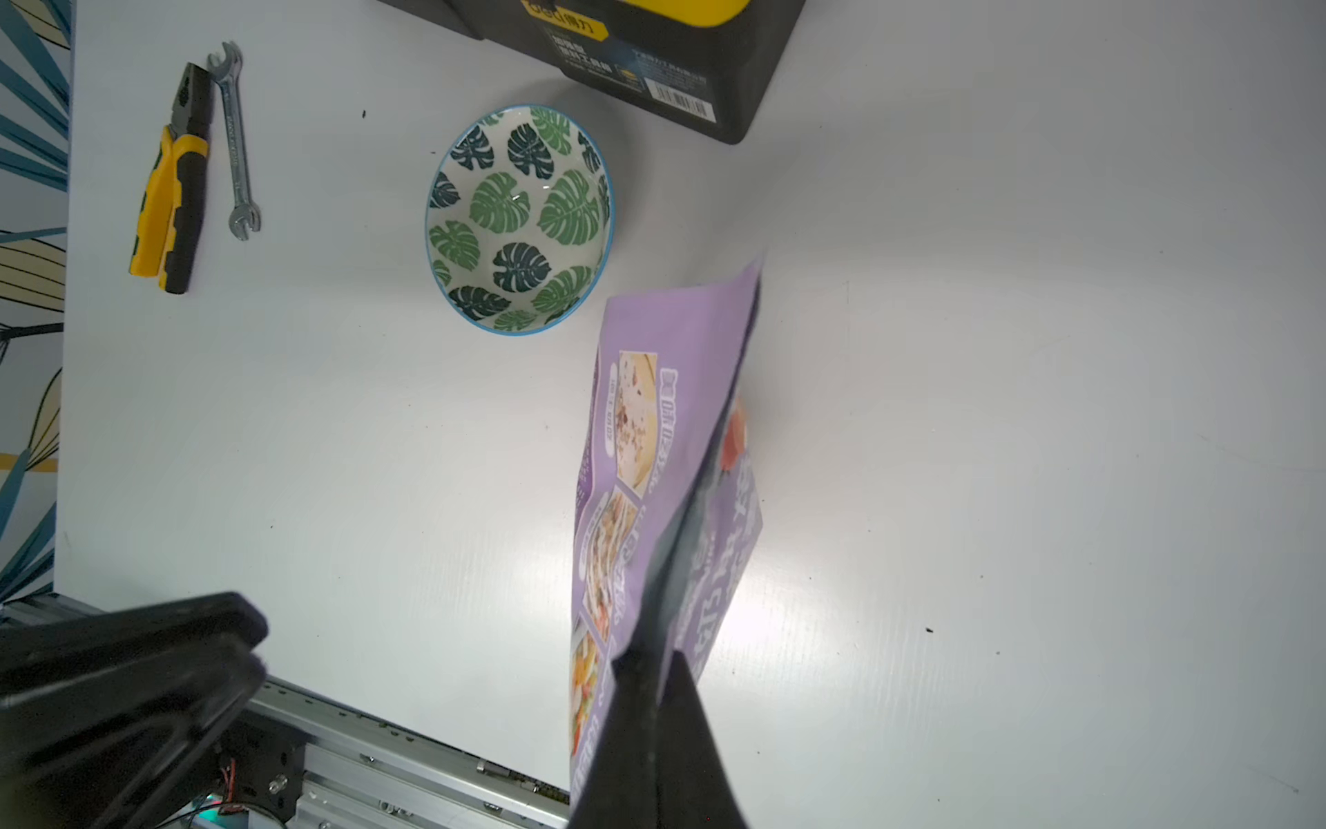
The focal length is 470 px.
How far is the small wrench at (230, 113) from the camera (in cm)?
37.1
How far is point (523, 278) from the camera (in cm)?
31.9
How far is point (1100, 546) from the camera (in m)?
0.250
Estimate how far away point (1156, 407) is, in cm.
24.2
